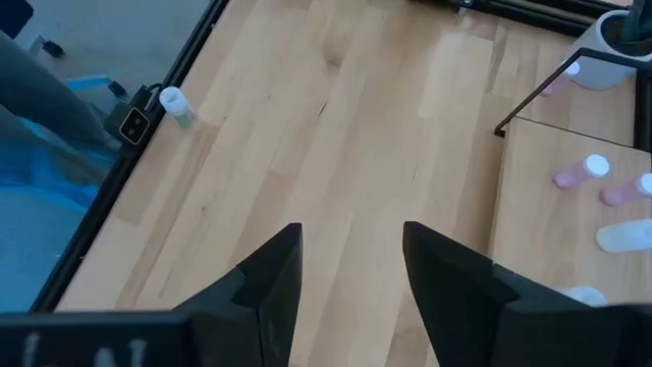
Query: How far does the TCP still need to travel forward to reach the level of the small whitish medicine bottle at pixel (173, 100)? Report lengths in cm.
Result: That'd be 38.0 centimeters.
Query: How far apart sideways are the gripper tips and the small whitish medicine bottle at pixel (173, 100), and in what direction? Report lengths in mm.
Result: Around 224 millimeters to the left.
